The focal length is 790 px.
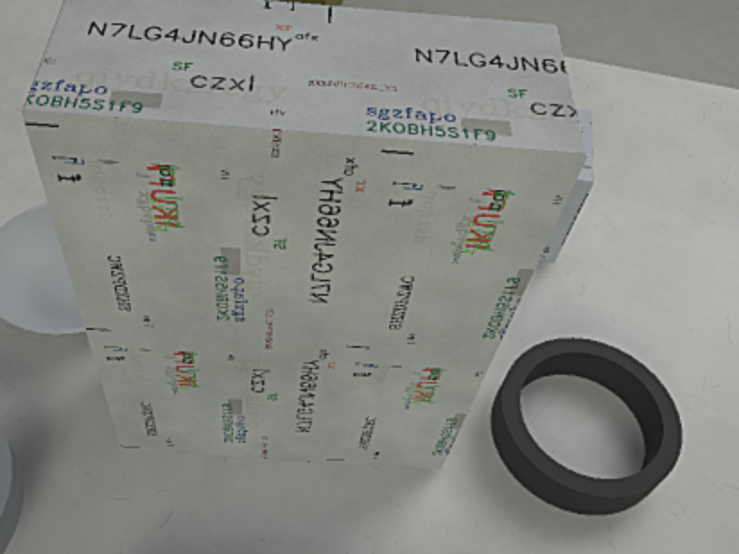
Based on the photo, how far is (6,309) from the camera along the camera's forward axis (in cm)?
42.3

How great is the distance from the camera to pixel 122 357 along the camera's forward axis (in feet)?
1.08

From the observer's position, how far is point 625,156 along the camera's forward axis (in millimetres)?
592

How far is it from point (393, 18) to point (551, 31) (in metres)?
0.06

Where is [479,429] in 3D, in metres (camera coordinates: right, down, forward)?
(0.060, 0.084, 0.434)

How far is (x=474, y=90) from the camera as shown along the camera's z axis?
257 millimetres

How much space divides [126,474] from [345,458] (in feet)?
0.37

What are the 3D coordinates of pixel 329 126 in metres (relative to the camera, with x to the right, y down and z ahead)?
(-0.012, -0.045, 0.238)

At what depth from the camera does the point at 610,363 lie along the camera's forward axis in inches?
17.57

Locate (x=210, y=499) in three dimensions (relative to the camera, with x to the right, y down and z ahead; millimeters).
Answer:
(-80, 112, 388)

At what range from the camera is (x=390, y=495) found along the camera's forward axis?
40.2 centimetres

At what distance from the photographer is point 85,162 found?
243mm

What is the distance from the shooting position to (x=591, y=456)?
1.418 feet

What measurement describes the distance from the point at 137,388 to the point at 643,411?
0.27 meters

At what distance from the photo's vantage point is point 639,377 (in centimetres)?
44.0
